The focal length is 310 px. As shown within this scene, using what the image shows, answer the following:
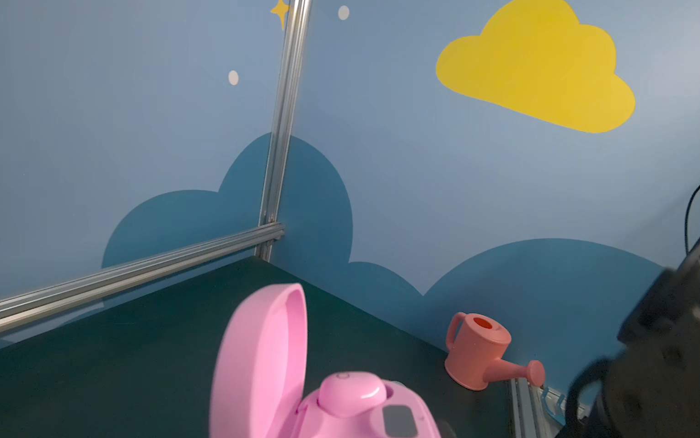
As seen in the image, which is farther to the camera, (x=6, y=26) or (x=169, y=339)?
(x=169, y=339)

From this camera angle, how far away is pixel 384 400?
0.081 metres

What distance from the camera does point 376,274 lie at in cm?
75.3

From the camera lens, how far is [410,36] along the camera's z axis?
651mm

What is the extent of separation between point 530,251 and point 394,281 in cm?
29.9

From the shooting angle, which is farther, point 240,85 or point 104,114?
point 240,85

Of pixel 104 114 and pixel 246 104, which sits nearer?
pixel 104 114

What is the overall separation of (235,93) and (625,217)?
2.512ft

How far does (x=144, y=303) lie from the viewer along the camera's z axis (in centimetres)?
55.5

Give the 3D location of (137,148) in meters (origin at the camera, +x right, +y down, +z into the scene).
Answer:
(-0.335, -0.100, 0.509)

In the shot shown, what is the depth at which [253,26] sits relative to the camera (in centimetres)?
63.5

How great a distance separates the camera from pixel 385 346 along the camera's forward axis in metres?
0.635

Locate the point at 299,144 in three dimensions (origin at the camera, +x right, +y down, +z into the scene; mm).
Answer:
(-121, -162, 773)

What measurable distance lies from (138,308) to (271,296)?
1.950 feet

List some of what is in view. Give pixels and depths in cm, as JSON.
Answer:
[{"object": "seated earbud", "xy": [350, 394], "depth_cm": 8.0}]

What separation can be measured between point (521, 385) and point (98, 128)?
87.8 cm

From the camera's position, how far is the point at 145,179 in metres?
0.532

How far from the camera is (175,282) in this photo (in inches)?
24.87
